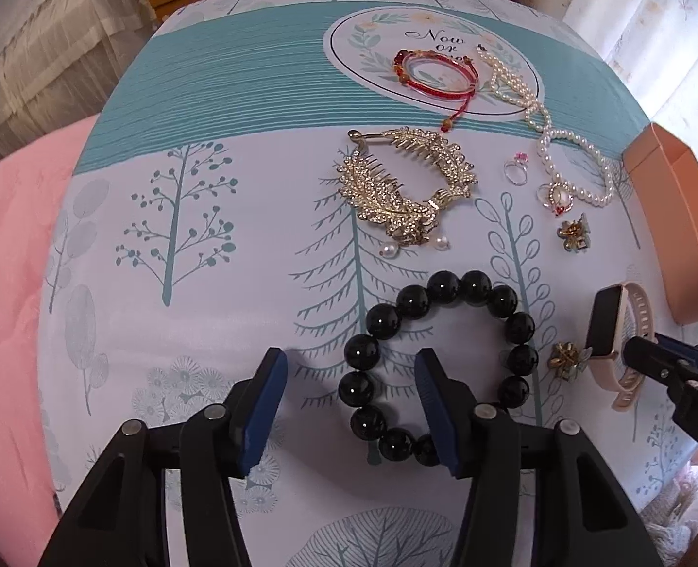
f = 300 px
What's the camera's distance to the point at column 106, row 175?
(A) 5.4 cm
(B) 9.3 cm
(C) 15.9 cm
C
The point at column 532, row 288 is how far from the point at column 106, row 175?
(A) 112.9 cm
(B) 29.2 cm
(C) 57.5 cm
B
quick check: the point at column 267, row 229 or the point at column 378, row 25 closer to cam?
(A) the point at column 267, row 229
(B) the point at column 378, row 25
A
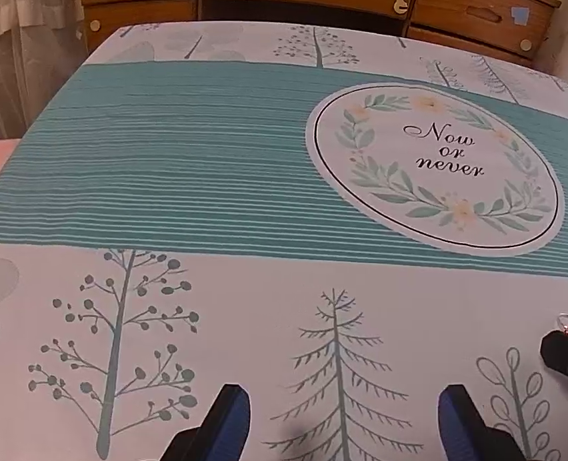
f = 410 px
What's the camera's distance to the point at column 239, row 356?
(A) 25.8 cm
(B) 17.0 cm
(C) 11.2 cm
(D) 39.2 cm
B
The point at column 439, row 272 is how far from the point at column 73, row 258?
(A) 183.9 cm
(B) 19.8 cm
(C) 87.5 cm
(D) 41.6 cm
B
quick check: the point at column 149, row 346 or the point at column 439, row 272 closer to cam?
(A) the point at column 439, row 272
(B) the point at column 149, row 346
B
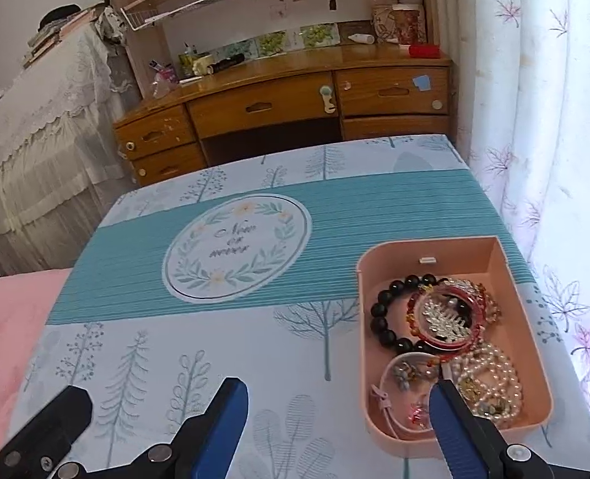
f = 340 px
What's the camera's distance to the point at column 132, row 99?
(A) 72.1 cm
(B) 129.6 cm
B
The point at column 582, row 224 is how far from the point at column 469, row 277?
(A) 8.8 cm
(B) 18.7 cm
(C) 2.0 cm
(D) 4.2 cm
B
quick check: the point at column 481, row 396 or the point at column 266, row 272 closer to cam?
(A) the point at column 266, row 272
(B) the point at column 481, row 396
B
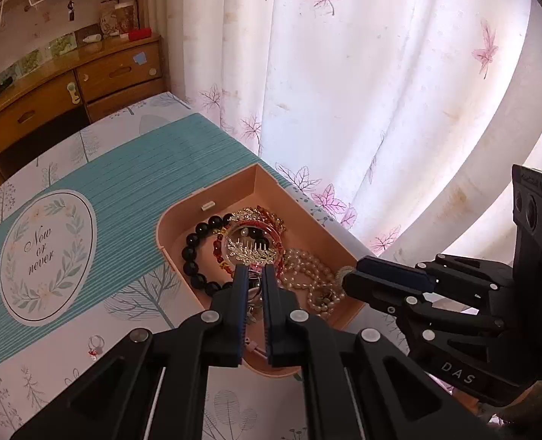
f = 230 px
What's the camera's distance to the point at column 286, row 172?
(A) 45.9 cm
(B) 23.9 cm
A
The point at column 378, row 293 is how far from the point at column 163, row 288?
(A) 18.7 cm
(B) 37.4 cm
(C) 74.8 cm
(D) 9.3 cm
A
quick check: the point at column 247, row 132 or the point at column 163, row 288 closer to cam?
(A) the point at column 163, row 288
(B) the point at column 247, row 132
A
